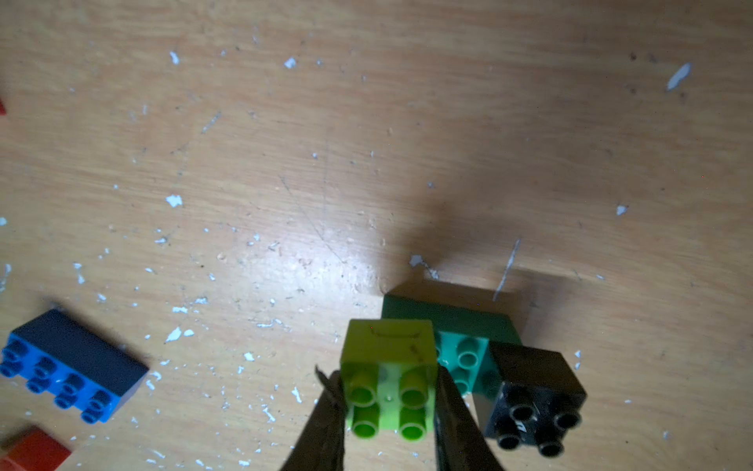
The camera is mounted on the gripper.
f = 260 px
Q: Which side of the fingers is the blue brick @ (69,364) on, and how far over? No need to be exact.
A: Left 7 in
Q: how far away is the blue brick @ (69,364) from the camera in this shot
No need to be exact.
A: ~6 in
